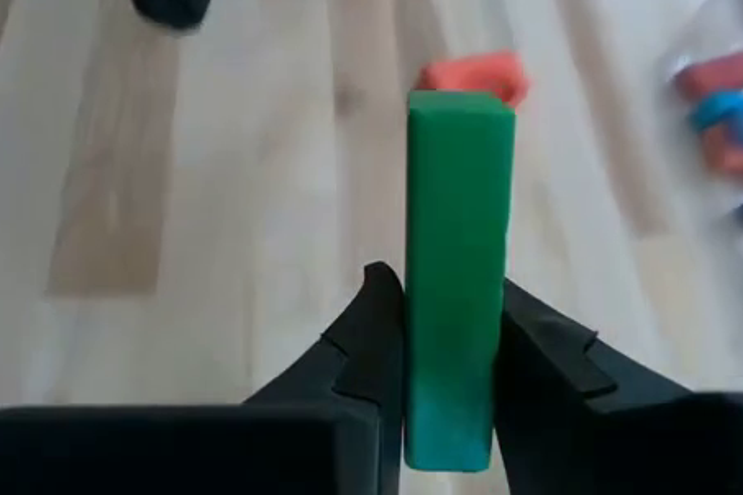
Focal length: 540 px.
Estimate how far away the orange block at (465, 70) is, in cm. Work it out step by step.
True span ≈ 6.0 cm
Opposite edges: (431, 63), (528, 83)
Apparent span = √((528 - 431)² + (83 - 63)²) = 99 px
Depth = focal length · true span / apparent span = 540 · 6.0 / 99 = 32.7 cm
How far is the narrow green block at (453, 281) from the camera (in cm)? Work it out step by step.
True span ≈ 1.4 cm
Opposite edges: (405, 280), (501, 283)
Apparent span = √((501 - 405)² + (283 - 280)²) = 96 px
Depth = focal length · true span / apparent span = 540 · 1.4 / 96 = 7.9 cm
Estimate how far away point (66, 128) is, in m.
0.266
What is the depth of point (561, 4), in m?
0.409
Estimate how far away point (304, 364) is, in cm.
6.7
